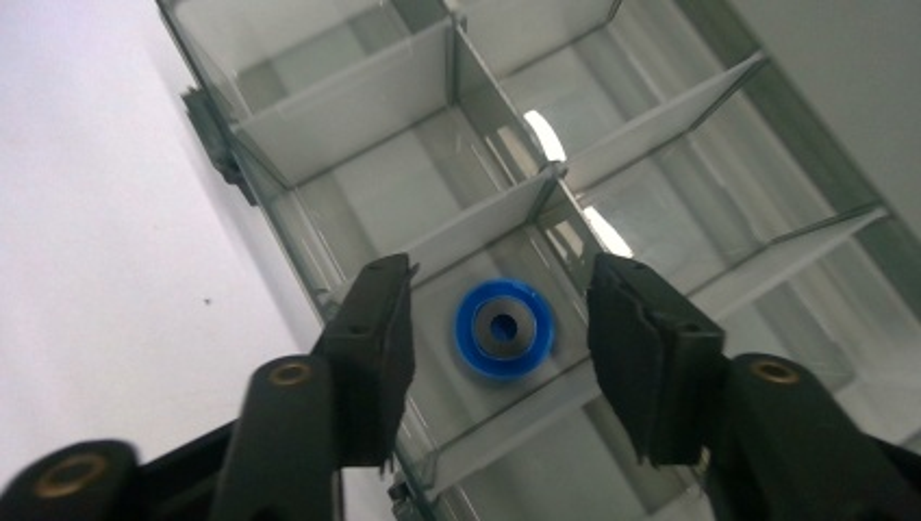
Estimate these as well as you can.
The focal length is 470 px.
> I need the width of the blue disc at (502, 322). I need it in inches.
1.1 in
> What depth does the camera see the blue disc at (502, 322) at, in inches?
5.6 in
